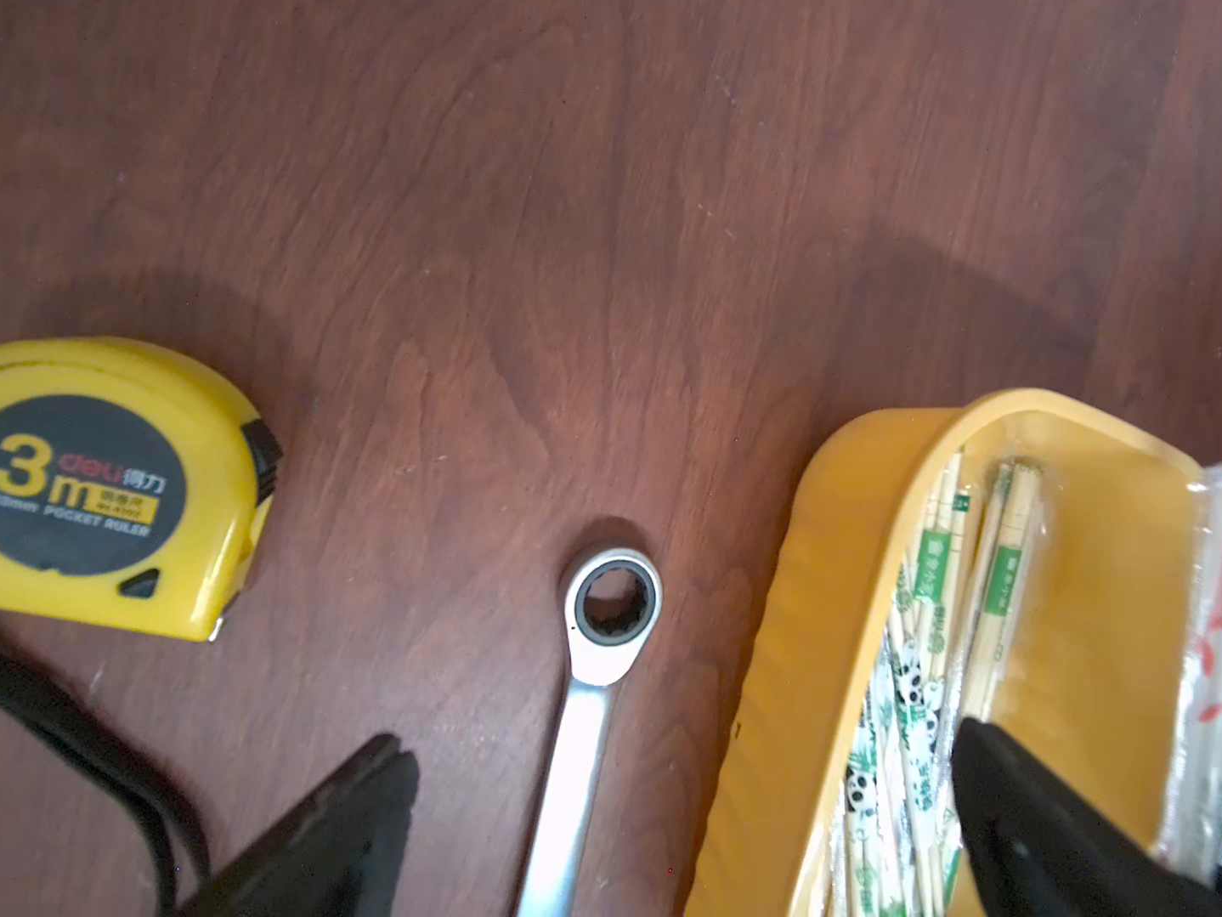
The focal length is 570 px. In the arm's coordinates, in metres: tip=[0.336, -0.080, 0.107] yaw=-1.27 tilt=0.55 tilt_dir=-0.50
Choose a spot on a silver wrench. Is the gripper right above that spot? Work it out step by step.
Silver wrench: at (603, 642)
Spot straight below the gripper: (582, 569)
Offset right in the picture ≈ 0.006 m
Offset up in the picture ≈ -0.023 m
Picture right, in the arm's axes = (cos(yaw), sin(yaw)) = (cos(-1.27), sin(-1.27)) = (0.296, -0.955)
Picture up, in the arm's axes = (-sin(yaw), cos(yaw)) = (0.955, 0.296)
Move = offset right × picture right + offset up × picture up = 0.006 × (0.296, -0.955) + (-0.023) × (0.955, 0.296) = (-0.020, -0.013) m
Target = tip + move = (0.336, -0.080) + (-0.020, -0.013) = (0.316, -0.093) m
Length of the move = √((-0.020)² + (-0.013)²) = 0.024 m
Lined up (within 0.02 m)? 0.024 ≥ 0.02, so no
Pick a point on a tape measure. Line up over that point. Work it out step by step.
Tape measure: at (82, 461)
Spot straight below the gripper: (582, 569)
Offset right in the picture ≈ -0.101 m
Offset up in the picture ≈ 0.041 m
Picture right, in the arm's axes = (cos(yaw), sin(yaw)) = (cos(-1.27), sin(-1.27)) = (0.296, -0.955)
Picture up, in the arm's axes = (-sin(yaw), cos(yaw)) = (0.955, 0.296)
Move = offset right × picture right + offset up × picture up = -0.101 × (0.296, -0.955) + 0.041 × (0.955, 0.296) = (0.009, 0.109) m
Target = tip + move = (0.336, -0.080) + (0.009, 0.109) = (0.345, 0.029) m
Length of the move = √(0.009² + 0.109²) = 0.109 m
Lined up before moving (within 0.02 m)? 0.109 ≥ 0.02, so no
